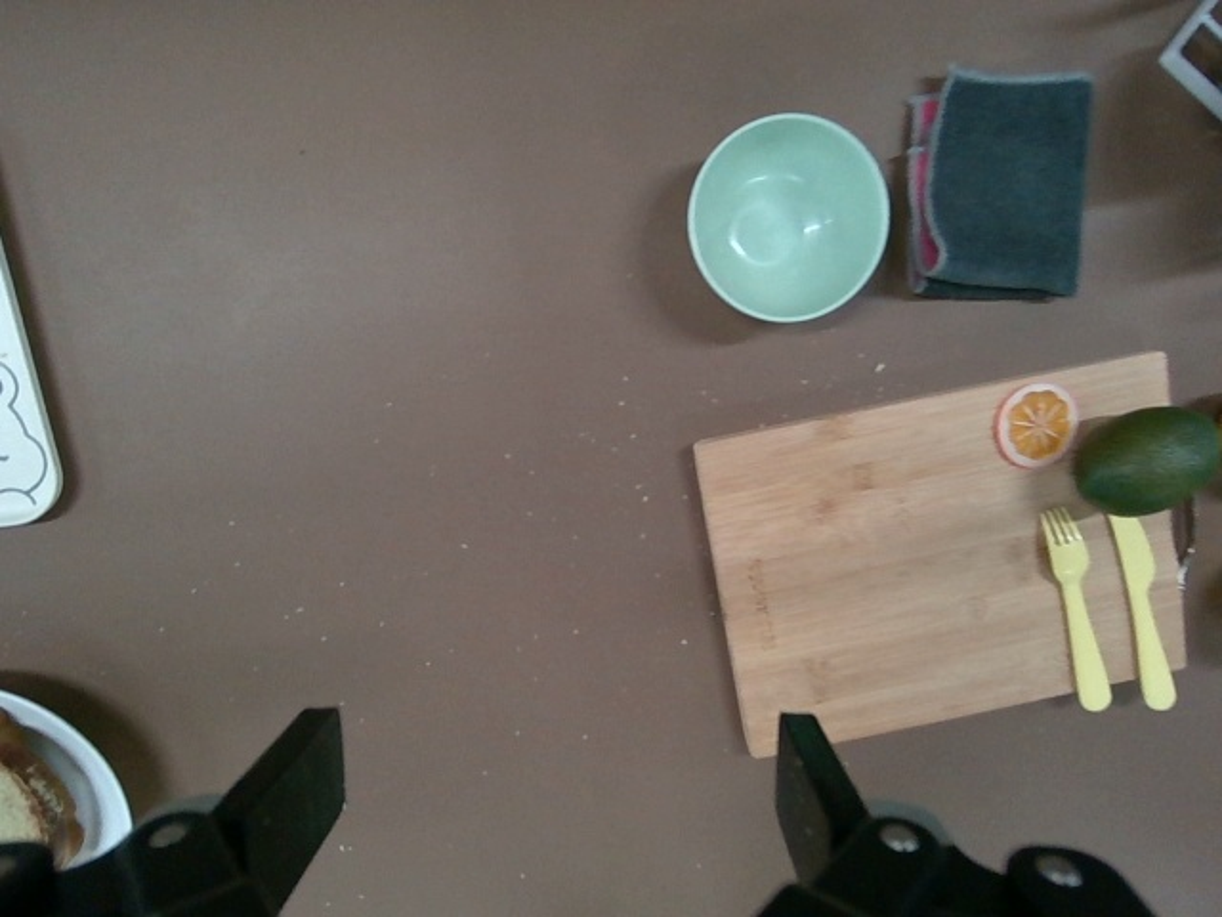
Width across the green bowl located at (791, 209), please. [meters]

0.119 m

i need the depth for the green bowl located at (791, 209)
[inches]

18.6 in

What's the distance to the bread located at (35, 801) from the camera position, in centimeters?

49.4 cm

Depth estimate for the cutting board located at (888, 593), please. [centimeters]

52.1 cm

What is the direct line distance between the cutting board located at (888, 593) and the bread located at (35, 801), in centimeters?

60.0 cm

